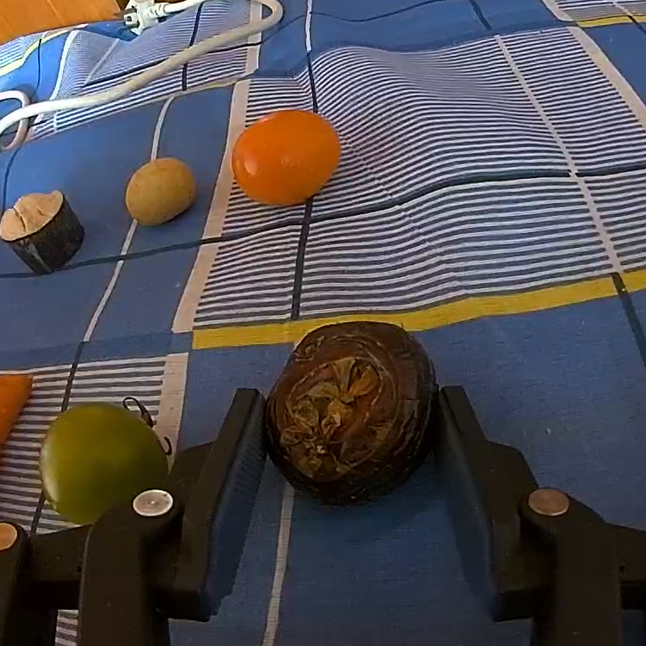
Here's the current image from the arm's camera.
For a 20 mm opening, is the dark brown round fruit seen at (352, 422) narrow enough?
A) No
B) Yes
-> A) No
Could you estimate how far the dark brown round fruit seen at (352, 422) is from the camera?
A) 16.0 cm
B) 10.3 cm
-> B) 10.3 cm
